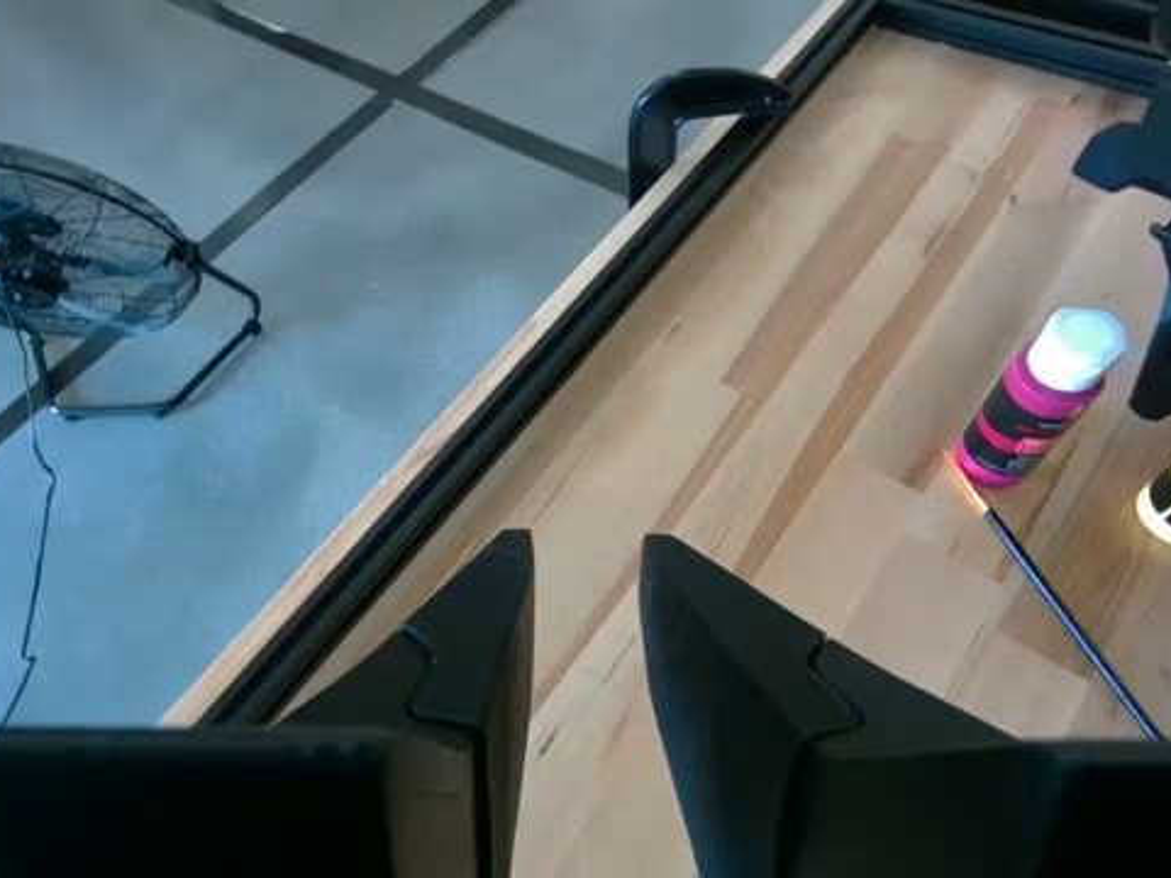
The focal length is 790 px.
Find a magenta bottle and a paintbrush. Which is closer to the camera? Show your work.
Magenta bottle: pixel (1042, 393), depth ≈ 31.2 cm
Paintbrush: pixel (967, 488), depth ≈ 37.3 cm
Compare the depths: 31.2 < 37.3
Closer to the camera: magenta bottle
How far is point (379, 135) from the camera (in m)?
1.95
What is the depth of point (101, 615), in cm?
136.8
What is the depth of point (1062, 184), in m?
0.46
